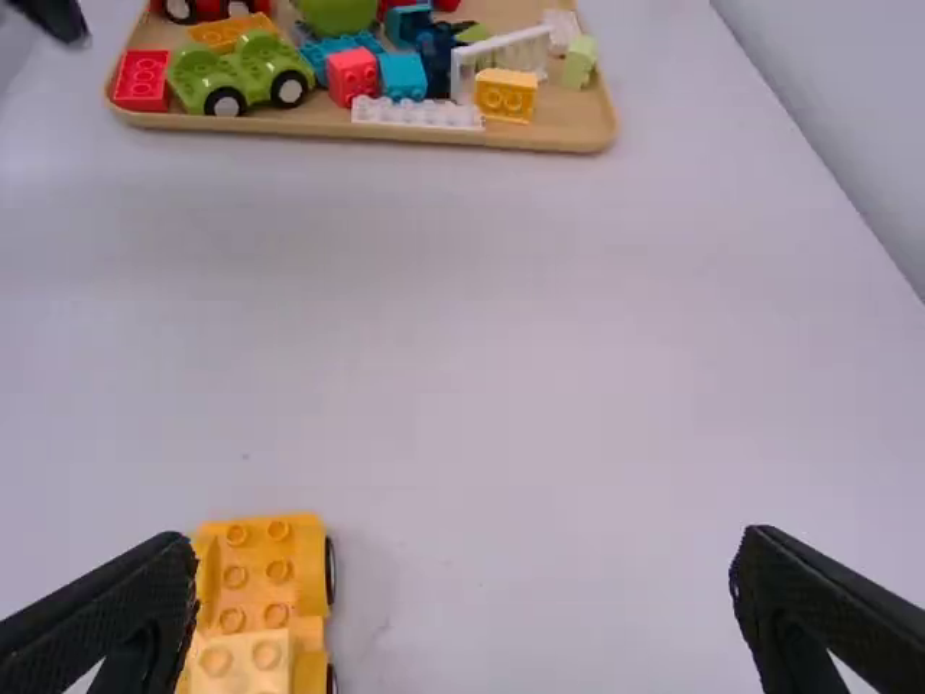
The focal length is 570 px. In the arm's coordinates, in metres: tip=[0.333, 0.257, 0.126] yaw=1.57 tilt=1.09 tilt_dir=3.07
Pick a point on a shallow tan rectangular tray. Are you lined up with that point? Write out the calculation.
Shallow tan rectangular tray: pixel (573, 122)
Where the gripper would land if it went straight down: (415, 680)
Error right in the image ≈ 0.106 m
Error up in the image ≈ 0.391 m
Image right, in the arm's axes = (cos(yaw), sin(yaw)) = (cos(1.57), sin(1.57)) = (0.001, 1.000)
Image up, in the arm's axes = (-sin(yaw), cos(yaw)) = (-1.000, 0.001)
Move = error right × image right + error up × image up = 0.106 × (0.001, 1.000) + 0.391 × (-1.000, 0.001) = (-0.391, 0.106) m
Goal = tip + move = (0.333, 0.257) + (-0.391, 0.106) = (-0.058, 0.363) m
Distance to move = √((-0.391)² + 0.106²) = 0.405 m
Lined up (within 0.02 m)? 0.405 ≥ 0.02, so no
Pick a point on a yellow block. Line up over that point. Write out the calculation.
Yellow block: pixel (506, 93)
Where the gripper would land if it went straight down: (415, 680)
Error right in the image ≈ 0.048 m
Error up in the image ≈ 0.385 m
Image right, in the arm's axes = (cos(yaw), sin(yaw)) = (cos(1.57), sin(1.57)) = (0.001, 1.000)
Image up, in the arm's axes = (-sin(yaw), cos(yaw)) = (-1.000, 0.001)
Move = error right × image right + error up × image up = 0.048 × (0.001, 1.000) + 0.385 × (-1.000, 0.001) = (-0.385, 0.048) m
Goal = tip + move = (0.333, 0.257) + (-0.385, 0.048) = (-0.052, 0.305) m
Distance to move = √((-0.385)² + 0.048²) = 0.388 m
Lined up already (within 0.02 m)? 0.388 ≥ 0.02, so no
